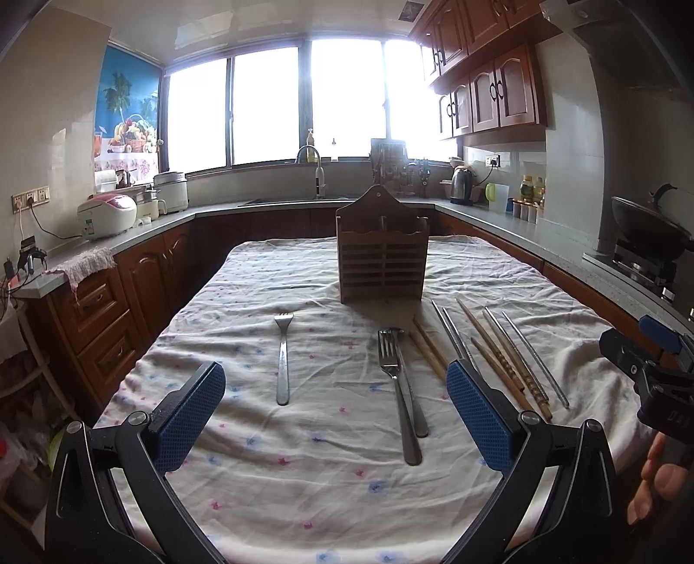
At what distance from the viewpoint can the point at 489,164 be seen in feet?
5.118

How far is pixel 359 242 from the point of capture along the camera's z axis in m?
0.405

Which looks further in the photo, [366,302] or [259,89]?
[259,89]

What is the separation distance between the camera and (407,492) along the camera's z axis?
0.488ft

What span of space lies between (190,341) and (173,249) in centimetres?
113.3

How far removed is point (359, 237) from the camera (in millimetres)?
402

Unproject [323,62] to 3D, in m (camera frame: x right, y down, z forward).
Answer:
(-0.085, -1.878, 1.683)

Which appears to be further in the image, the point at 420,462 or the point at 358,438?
the point at 358,438

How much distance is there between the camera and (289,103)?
183.2cm

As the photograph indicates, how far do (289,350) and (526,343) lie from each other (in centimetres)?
32.7

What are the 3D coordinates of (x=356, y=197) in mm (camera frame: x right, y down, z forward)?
(150, -571, 1692)

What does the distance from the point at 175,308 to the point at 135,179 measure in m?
1.239

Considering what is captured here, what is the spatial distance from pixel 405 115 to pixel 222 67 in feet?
5.531

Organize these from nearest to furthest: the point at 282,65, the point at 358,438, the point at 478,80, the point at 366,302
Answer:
the point at 358,438, the point at 366,302, the point at 478,80, the point at 282,65

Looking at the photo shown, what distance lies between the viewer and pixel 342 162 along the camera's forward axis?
1850mm

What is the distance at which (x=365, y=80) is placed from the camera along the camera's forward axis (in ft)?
5.741

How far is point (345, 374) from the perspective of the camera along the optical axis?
0.928 ft

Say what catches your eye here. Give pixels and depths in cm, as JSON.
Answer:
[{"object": "wooden holder", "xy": [382, 256], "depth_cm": 41.5}, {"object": "spoon", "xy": [410, 391], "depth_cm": 25.2}, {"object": "cloth", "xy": [330, 490], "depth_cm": 15.5}]
